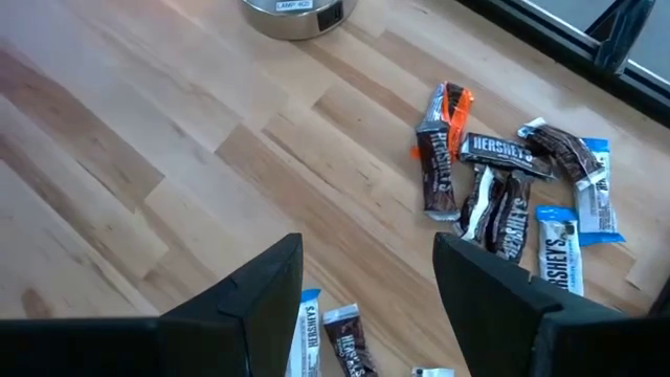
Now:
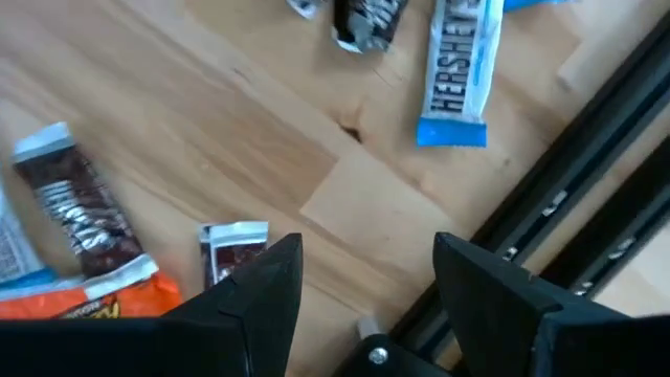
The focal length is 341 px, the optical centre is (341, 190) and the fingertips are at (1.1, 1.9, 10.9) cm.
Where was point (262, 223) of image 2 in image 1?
[450, 370]
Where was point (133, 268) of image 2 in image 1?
out of view
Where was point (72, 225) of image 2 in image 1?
[351, 361]
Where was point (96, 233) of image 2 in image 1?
[360, 368]
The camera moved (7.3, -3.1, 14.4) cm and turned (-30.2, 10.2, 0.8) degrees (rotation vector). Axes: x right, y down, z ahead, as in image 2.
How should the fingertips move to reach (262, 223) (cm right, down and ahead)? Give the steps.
Same point in image 1: (450, 370)
Lens distortion: small
Corrected for the turn = (450, 370) rotated by (30.2, -10.2, -0.8) degrees = (378, 172)
Disparity in x = 378 - 262 = 116 px
Pixels from centre = 378 - 341 = 37 px
Depth = (focal length × move right - pixels from centre × move ahead) / disparity = (341 × 7.3 - 37 × 14.4) / 116 = (2489.3 - 532.8) / 116 = 1956.5 / 116 = 16.9 cm
Right of the camera = (x - centre x) × depth / focal length = (262 - 341) × 16.9 / 341 = -3.9 cm
Down from the camera = (y - centre y) × depth / focal length = (223 - 190) × 16.9 / 341 = 1.6 cm
From the fingertips = (right, down, depth) - fingertips = (-3.9, 1.6, 16.9) - (1.1, 1.9, 10.9) = (-5.0, -0.3, 6.0) cm
If I closed now, would that point be between the fingertips? no
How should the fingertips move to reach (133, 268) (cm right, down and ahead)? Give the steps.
Same point in image 1: out of view, so can't triangulate
Depth by eye ≈ 15.2 cm
Right of the camera = (x - centre x) × depth / focal length = (133 - 341) × 15.2 / 341 = -9.3 cm
Down from the camera = (y - centre y) × depth / focal length = (268 - 190) × 15.2 / 341 = 3.5 cm
From the fingertips = (right, down, depth) - fingertips = (-9.3, 3.5, 15.2) - (1.1, 1.9, 10.9) = (-10.4, 1.6, 4.3) cm
If I closed now, would that point be between the fingertips? no
